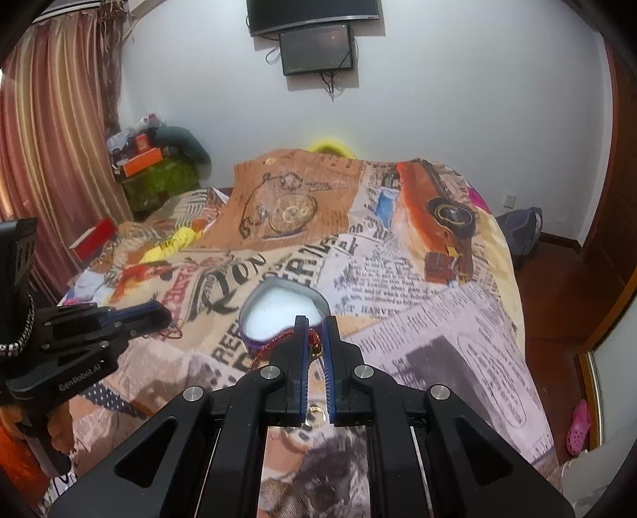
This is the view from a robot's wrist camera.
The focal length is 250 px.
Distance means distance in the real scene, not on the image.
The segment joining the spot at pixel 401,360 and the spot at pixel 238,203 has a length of 24.1 inches.
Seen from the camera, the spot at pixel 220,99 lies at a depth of 50.2 inches.
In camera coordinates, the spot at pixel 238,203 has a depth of 26.9 inches.
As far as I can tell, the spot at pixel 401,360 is 8.8 inches from the camera.
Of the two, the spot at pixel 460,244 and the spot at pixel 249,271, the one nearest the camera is the spot at pixel 249,271.
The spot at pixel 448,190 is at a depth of 23.6 inches.
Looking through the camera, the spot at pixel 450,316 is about 10.2 inches away.
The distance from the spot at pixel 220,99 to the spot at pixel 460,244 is 62.9 inches.
